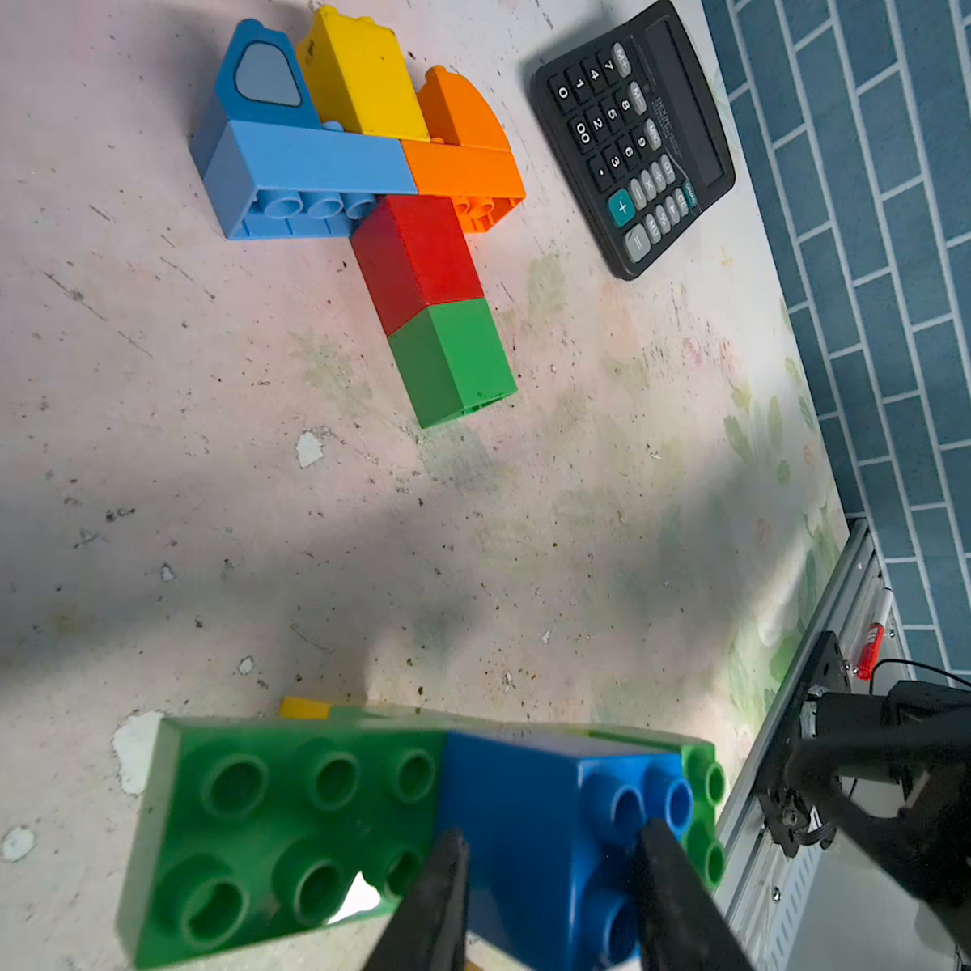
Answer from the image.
- If the arm adds an item to the right end of the row formed by the green brick located at 448,349 and the black plastic calculator, which one does it go next to, the black plastic calculator or the green brick located at 448,349?
- the black plastic calculator
- To check whether a tray fits between them, you run a ruler from the black plastic calculator toward the green brick located at 448,349. Which way in the picture does it point, left or right?
- left
- With view-space z negative in front of the camera, would the green brick located at 448,349 or the black plastic calculator have a z of smaller magnitude? Answer the green brick located at 448,349 or the black plastic calculator.
- the green brick
- Does the black plastic calculator miss out on being the more distant of it and the green brick located at 448,349 from the lens?
- no
